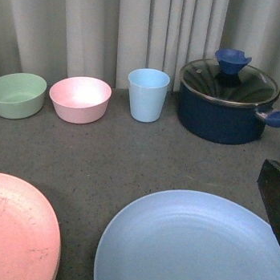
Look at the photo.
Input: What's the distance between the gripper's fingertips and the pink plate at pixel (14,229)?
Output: About 339mm.
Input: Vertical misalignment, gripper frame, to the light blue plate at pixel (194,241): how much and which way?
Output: 271mm down.
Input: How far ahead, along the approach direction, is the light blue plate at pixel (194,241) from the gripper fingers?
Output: About 167mm.
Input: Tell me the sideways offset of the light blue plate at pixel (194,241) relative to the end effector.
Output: 107mm to the right.
